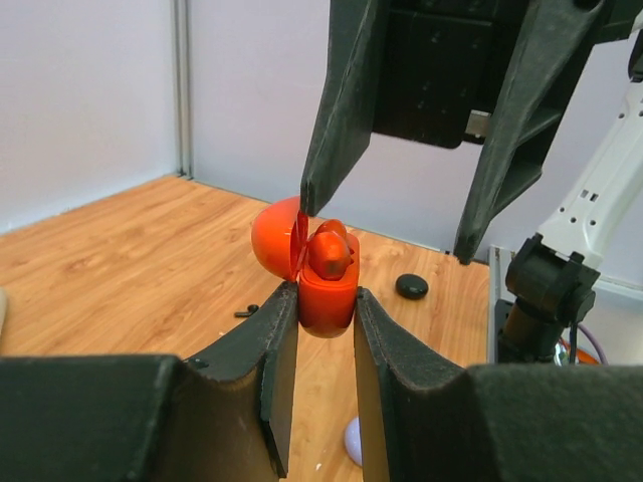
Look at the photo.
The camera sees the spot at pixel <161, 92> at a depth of 843 millimeters.
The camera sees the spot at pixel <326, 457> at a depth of 345 millimeters.
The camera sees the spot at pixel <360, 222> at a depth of 873 millimeters.
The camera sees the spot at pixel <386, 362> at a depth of 77 millimeters.
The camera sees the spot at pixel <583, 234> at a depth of 413 millimeters.
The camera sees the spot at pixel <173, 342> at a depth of 441 millimeters.
